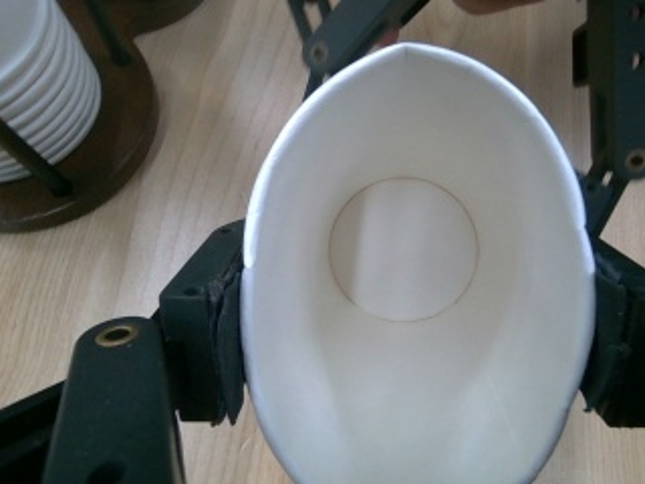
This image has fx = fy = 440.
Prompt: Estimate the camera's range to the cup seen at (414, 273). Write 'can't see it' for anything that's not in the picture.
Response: 0.123 m.

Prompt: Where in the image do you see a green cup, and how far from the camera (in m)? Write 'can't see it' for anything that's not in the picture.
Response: can't see it

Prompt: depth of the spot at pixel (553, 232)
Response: 0.077 m.

